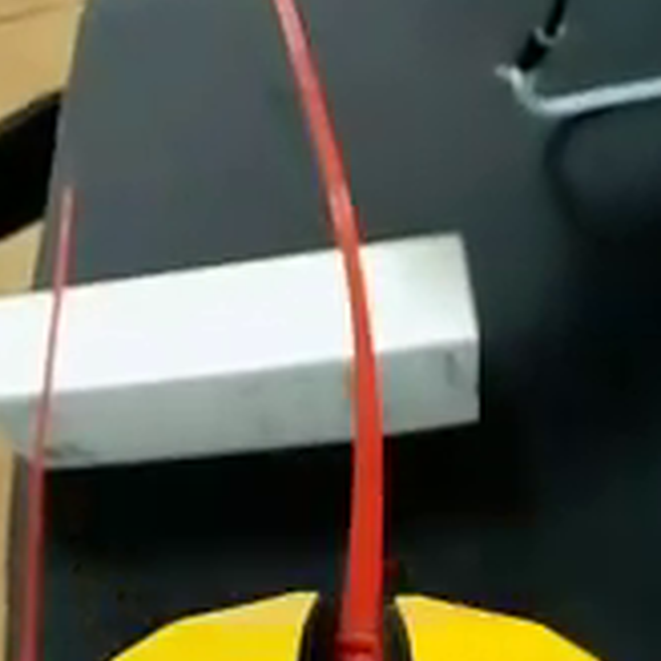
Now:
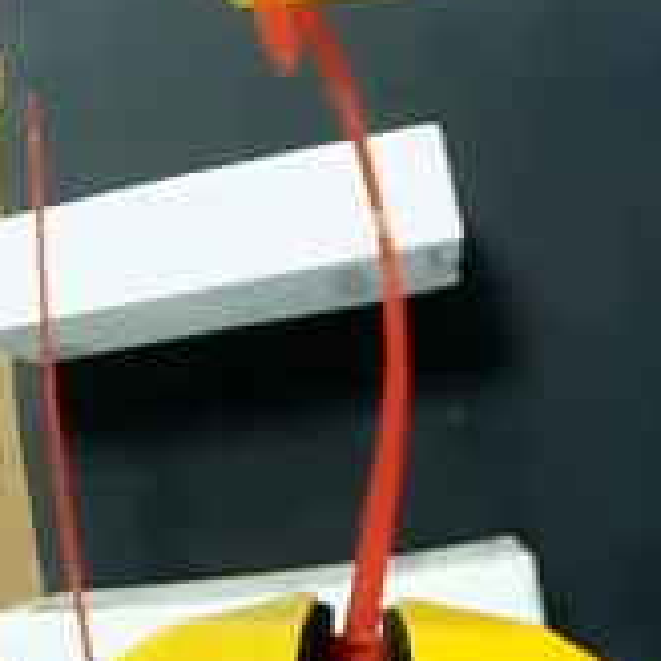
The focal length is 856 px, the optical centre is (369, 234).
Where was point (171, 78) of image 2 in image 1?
[211, 216]
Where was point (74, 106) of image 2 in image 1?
[115, 234]
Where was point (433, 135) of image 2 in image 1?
[455, 244]
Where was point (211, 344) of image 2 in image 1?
[219, 468]
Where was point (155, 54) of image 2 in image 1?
[198, 193]
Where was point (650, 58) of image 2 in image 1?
out of view
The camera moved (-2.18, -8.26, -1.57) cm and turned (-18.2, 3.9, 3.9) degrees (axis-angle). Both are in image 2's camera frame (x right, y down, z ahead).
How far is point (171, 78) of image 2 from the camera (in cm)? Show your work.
Match in image 1: (211, 216)
Lens distortion: too large to triangulate
Depth by eye ≈ 57.9 cm
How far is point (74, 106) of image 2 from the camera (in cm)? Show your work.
Match in image 1: (115, 234)
Lens distortion: too large to triangulate
Depth by eye ≈ 58.0 cm
